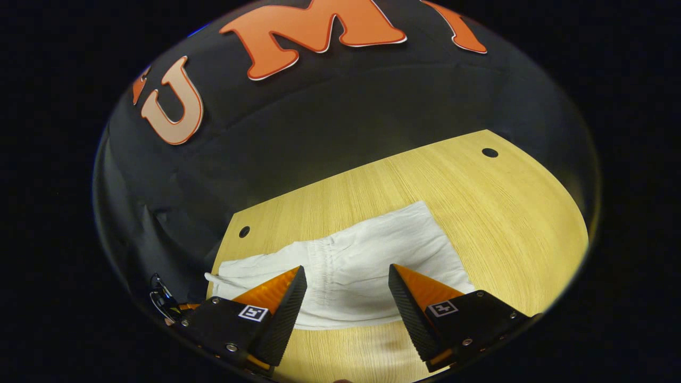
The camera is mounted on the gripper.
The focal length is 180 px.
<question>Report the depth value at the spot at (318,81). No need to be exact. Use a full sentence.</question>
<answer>The depth of the spot at (318,81) is 293 mm.</answer>
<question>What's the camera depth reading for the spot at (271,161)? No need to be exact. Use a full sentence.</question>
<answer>Looking through the camera, the spot at (271,161) is about 481 mm away.</answer>
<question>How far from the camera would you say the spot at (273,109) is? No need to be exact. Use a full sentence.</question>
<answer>From where the picture was taken, the spot at (273,109) is about 336 mm away.</answer>
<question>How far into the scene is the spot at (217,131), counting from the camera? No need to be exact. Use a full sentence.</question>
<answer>The spot at (217,131) lies at roughly 346 mm from the camera.</answer>
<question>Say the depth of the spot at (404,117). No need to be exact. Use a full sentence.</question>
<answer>The spot at (404,117) sits 399 mm from the camera.</answer>
